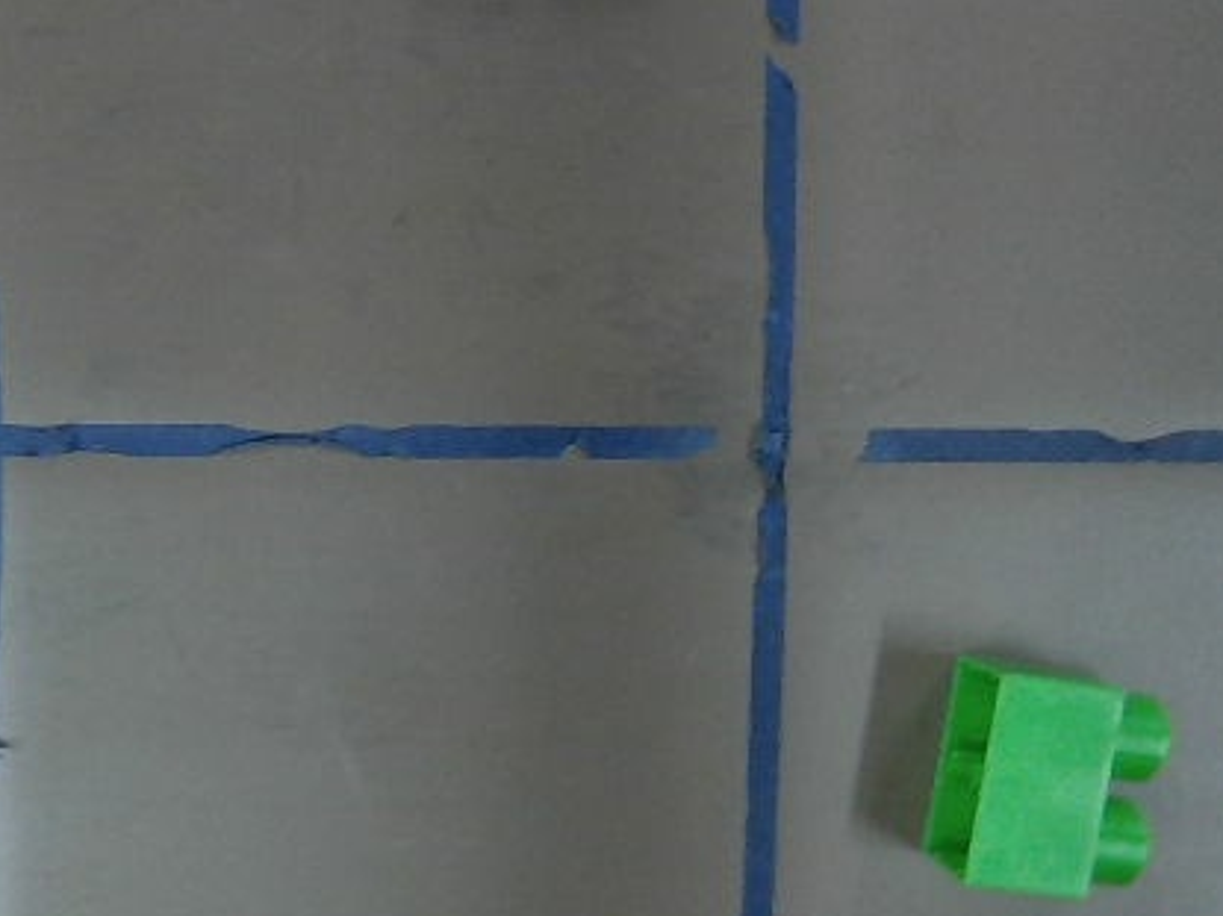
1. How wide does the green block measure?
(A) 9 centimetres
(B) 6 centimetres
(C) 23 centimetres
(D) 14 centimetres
(B) 6 centimetres
